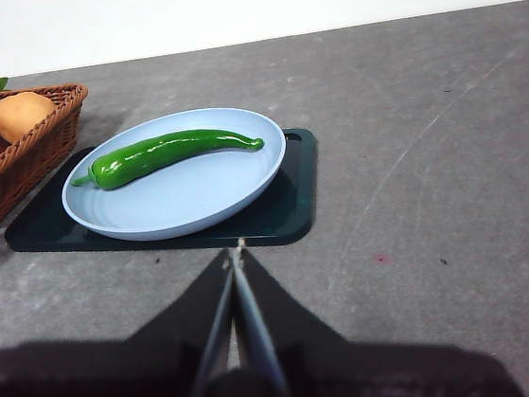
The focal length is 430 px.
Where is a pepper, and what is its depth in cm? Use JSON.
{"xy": [138, 159], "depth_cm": 40.2}
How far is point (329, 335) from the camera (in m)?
0.08
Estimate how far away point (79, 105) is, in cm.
49.5
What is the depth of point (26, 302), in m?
0.31
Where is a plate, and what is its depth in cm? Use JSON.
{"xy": [189, 196], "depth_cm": 37.4}
